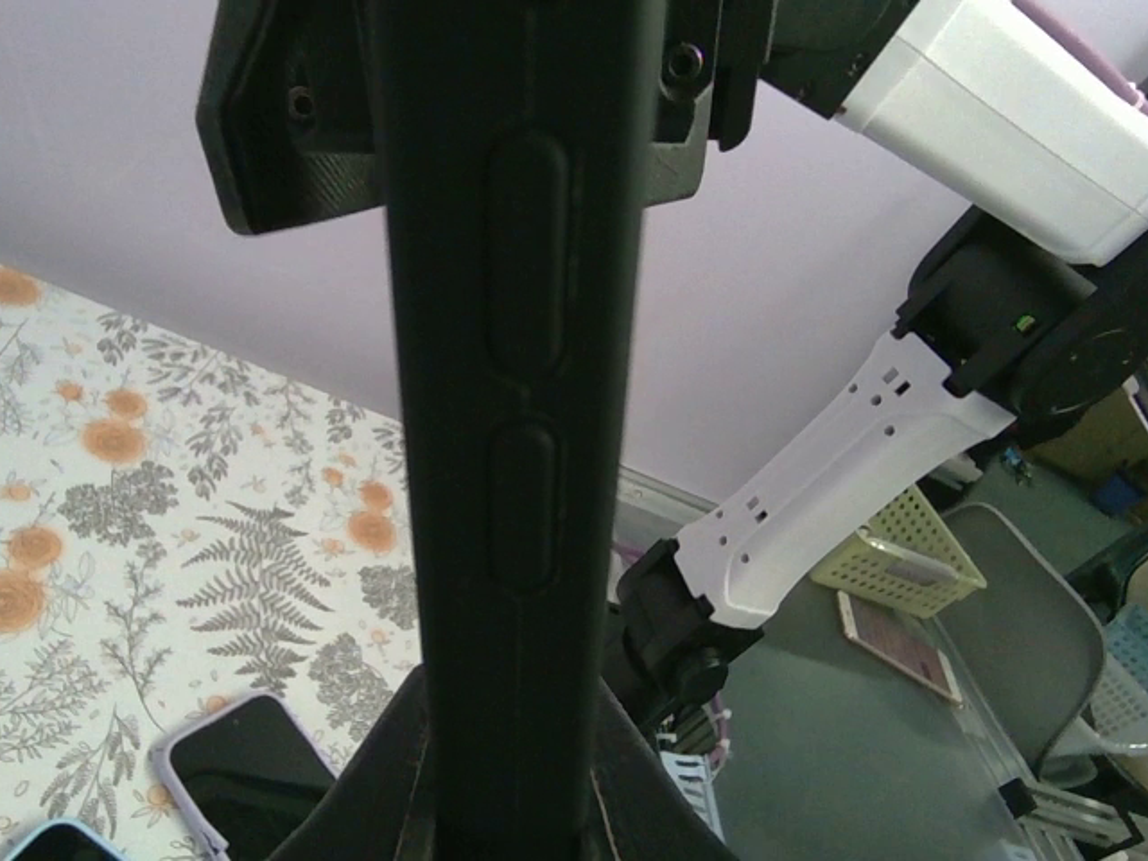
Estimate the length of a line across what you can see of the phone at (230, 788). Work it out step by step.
Real size ≈ 7.4 cm
Edges: (185, 819), (308, 737)
Size in the image = √((308 − 185)² + (819 − 737)²) = 148 px
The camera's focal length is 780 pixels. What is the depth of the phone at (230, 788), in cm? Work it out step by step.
Depth = focal length × real size ÷ size in the image = 780 × 7.4 ÷ 148 = 39.0 cm
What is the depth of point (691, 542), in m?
0.49
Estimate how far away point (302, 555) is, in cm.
55.1
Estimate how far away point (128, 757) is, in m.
0.40
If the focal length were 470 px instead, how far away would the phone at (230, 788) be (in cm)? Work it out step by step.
Depth = focal length × real size ÷ size in the image = 470 × 7.4 ÷ 148 = 23.5 cm
